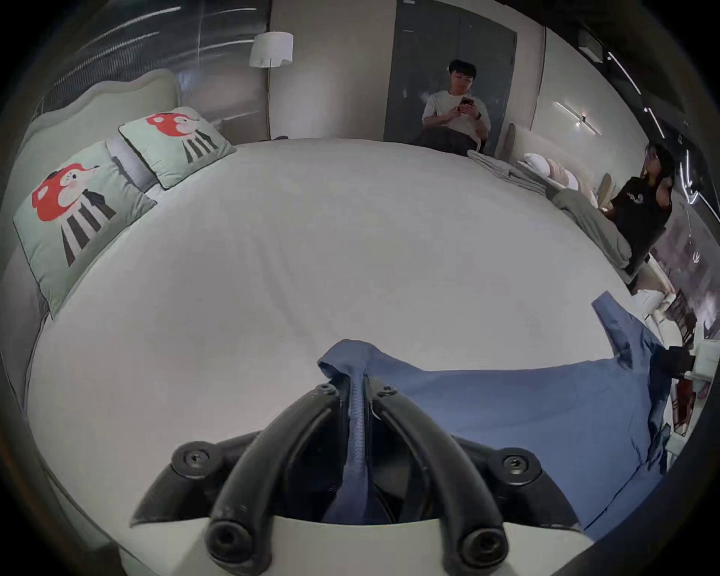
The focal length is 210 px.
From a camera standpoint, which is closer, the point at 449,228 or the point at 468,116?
the point at 449,228

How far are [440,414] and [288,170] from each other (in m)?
0.58

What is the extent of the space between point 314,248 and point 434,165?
1.970 ft

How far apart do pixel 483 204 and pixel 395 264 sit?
1.121 ft

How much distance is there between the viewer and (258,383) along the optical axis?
0.468 feet

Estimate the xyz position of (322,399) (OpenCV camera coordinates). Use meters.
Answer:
(-0.016, 0.047, 0.080)

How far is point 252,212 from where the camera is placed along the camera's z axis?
316 millimetres

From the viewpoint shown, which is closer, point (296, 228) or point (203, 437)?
point (203, 437)

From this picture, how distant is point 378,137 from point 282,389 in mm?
2674

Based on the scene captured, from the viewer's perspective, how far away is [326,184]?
40.3cm

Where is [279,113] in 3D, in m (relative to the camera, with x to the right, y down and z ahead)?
(-0.936, -2.019, 1.796)

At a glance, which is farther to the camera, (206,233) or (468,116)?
(468,116)

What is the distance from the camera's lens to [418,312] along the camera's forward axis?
0.654 ft

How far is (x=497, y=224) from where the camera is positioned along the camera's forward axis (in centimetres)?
35.5

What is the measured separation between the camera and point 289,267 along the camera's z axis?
0.756 feet

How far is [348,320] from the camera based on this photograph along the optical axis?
18.8 cm

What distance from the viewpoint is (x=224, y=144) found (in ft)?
2.12

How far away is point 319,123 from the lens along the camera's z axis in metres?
1.93

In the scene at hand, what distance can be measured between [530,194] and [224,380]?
1001 millimetres

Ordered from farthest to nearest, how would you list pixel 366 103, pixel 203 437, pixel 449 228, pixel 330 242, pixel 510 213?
pixel 366 103, pixel 510 213, pixel 449 228, pixel 330 242, pixel 203 437

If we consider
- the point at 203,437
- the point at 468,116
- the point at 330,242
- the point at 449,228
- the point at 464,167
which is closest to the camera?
the point at 203,437

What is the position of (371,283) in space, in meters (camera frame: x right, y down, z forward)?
(0.011, -0.005, 0.221)

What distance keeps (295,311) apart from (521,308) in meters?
0.26
